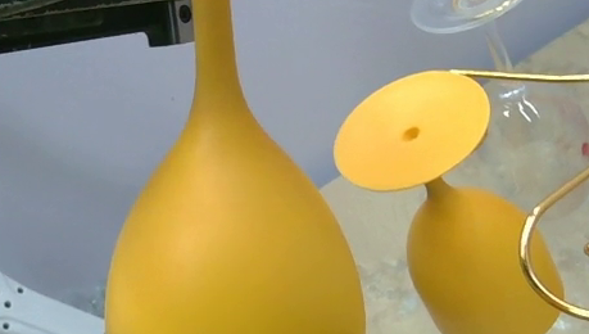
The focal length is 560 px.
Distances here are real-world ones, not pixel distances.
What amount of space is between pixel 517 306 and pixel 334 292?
23.6 cm

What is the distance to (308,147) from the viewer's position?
782 mm

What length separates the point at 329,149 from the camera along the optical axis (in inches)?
31.25

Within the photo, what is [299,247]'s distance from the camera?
12.9cm

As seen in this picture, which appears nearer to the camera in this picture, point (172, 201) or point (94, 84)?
point (172, 201)

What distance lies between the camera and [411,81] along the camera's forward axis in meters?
0.308

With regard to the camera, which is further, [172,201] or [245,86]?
[245,86]

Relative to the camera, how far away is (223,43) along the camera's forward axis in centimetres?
12.6

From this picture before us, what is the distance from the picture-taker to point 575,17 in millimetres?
787

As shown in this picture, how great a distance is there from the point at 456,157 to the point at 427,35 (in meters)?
0.518

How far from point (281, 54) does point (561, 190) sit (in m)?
0.490

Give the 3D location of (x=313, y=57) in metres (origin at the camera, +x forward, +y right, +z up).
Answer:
(0.711, 0.020, 0.132)

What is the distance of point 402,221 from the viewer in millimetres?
688

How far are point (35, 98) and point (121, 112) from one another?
0.101 meters

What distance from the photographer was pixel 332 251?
0.137 metres

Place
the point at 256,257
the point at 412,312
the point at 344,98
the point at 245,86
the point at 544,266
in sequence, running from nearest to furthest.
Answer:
the point at 256,257
the point at 544,266
the point at 412,312
the point at 245,86
the point at 344,98

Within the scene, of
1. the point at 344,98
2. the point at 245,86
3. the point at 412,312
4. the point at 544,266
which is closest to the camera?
the point at 544,266

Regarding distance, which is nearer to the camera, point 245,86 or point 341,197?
point 245,86

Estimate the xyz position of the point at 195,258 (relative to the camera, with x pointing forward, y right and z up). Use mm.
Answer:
(123, -22, -21)

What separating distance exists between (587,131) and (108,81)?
0.529 m

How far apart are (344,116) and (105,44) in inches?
12.77

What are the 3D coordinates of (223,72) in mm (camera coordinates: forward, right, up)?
(128, -16, 21)

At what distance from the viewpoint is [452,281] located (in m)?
0.328
